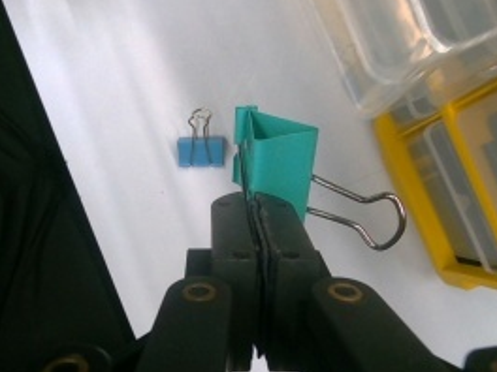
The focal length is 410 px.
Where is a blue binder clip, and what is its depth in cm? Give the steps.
Position in the image: (200, 147)
Opposite edges: (181, 138), (223, 138)
Span in pixels = 223 - 181 = 42 px
Real span ≈ 3.8 cm
Depth = focal length · real span / span in pixels = 410 · 3.8 / 42 = 37.1 cm
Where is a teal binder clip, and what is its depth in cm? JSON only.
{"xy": [275, 175], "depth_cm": 12.8}
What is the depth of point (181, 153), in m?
0.38
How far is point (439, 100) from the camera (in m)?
0.26
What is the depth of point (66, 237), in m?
0.47
